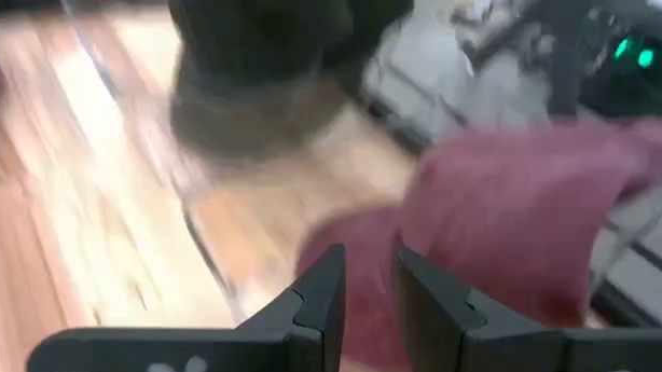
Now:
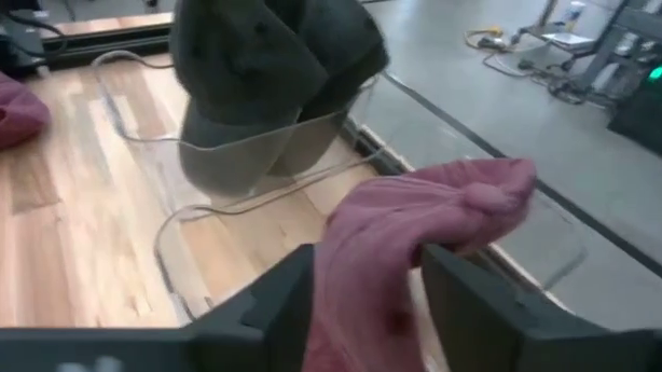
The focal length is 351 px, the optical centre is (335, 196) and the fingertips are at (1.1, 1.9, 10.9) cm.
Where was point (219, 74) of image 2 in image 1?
[230, 13]
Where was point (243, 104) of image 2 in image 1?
[254, 51]
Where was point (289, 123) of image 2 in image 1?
[310, 70]
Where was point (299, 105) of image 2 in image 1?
[321, 49]
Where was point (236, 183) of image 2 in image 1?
[245, 149]
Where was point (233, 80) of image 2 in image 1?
[246, 20]
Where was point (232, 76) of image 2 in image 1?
[241, 15]
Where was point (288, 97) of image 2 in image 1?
[309, 41]
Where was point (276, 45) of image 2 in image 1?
out of view
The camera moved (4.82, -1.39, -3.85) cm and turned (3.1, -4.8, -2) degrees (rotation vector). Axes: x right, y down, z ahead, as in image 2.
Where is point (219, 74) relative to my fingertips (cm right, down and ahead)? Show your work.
Same point in image 1: (230, 13)
Lens distortion: small
With the camera's turn undone = (230, 13) rotated by (-3.1, 4.8, 2) degrees = (269, 37)
Shift in x = 269 - 219 = 50 px
Pixels from centre = 269 - 335 = -66 px
Depth = (focal length · move right - pixels from centre · move ahead) / shift = (351 · 4.82 - (-66) · (-3.85)) / 50 = (1691.82 - 254.1) / 50 = 1437.72 / 50 = 28.8 cm
Right of the camera = (x - centre x) · depth / focal length = (219 - 335) · 28.8 / 351 = -9.5 cm
Down from the camera = (y - centre y) · depth / focal length = (74 - 196) · 28.8 / 351 = -10.0 cm
Offset = (right, down, depth) - fingertips = (-9.5, -10.0, 28.8) - (1.1, 1.9, 10.9) = (-10.6, -11.9, 17.9) cm
If I closed now, would that point be between the fingertips? no
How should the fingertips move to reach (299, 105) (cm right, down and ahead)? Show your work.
Same point in image 1: (321, 49)
Lens distortion: small
With the camera's turn undone = (321, 49) rotated by (-3.1, 4.8, 2) degrees = (355, 71)
Shift in x = 355 - 299 = 56 px
Pixels from centre = 355 - 335 = 20 px
Depth = (focal length · move right - pixels from centre · move ahead) / shift = (351 · 4.82 - 20 · (-3.85)) / 56 = (1691.82 - (-77)) / 56 = 1768.82 / 56 = 31.6 cm
Right of the camera = (x - centre x) · depth / focal length = (299 - 335) · 31.6 / 351 = -3.2 cm
Down from the camera = (y - centre y) · depth / focal length = (105 - 196) · 31.6 / 351 = -8.2 cm
Offset = (right, down, depth) - fingertips = (-3.2, -8.2, 31.6) - (1.1, 1.9, 10.9) = (-4.3, -10.1, 20.7) cm
If I closed now, would that point be between the fingertips? no
